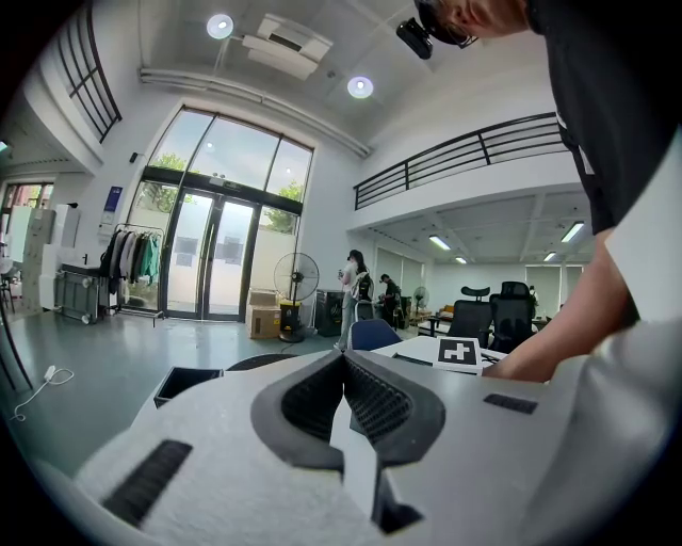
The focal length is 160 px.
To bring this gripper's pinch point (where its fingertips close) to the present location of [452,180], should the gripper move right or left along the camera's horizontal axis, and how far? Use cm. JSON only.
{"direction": "right", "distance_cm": 183.1}

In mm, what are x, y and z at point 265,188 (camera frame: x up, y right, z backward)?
(1868, -1681, -3156)

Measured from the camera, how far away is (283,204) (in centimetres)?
339.9

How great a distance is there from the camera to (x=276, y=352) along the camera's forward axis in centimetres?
206.6

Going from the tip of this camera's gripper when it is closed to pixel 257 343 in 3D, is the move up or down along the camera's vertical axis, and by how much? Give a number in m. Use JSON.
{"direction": "down", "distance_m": 1.055}

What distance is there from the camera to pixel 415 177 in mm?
2903

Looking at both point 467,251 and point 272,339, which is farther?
point 467,251

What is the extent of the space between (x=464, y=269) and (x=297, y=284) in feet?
21.80

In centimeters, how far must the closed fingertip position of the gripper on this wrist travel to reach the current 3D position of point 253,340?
278.9

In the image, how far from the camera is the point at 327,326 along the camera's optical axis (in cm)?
301.4

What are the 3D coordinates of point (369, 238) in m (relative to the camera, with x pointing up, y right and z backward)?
(1.019, 0.836, -4.759)

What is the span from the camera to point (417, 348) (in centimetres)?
73.3

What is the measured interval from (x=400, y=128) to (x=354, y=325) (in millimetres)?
4909

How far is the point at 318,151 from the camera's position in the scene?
3.62 m

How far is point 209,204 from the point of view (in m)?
2.52

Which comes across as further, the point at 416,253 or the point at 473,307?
the point at 416,253

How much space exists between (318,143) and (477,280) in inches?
290.18

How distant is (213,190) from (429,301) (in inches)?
330.35

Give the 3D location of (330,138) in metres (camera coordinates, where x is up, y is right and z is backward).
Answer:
(3.767, -0.299, -3.753)

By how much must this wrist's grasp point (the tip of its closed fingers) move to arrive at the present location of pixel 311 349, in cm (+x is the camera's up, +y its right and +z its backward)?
(-116.3, -47.7, -225.8)

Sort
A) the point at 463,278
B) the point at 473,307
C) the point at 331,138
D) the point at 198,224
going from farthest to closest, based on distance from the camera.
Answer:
the point at 463,278
the point at 331,138
the point at 198,224
the point at 473,307

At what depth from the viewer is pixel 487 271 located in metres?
5.07

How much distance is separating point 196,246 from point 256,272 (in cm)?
129.6

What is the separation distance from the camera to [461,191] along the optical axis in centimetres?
202.2

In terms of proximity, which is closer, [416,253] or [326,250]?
[326,250]

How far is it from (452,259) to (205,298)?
830.9 cm

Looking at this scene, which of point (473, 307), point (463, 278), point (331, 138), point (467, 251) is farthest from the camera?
point (463, 278)
